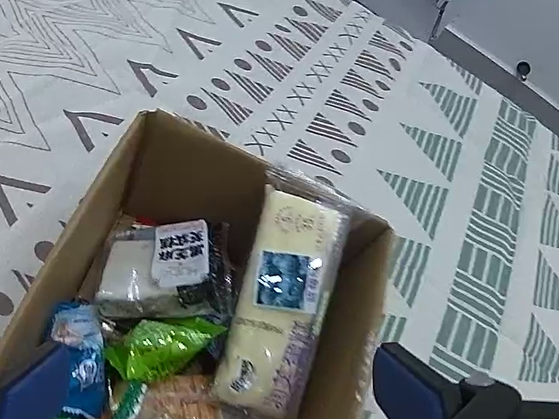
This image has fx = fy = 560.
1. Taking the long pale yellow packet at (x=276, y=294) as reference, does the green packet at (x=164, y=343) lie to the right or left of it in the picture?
left
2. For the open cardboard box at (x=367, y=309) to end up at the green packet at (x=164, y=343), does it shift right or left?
left
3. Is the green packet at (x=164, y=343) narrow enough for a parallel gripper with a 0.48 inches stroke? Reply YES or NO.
NO
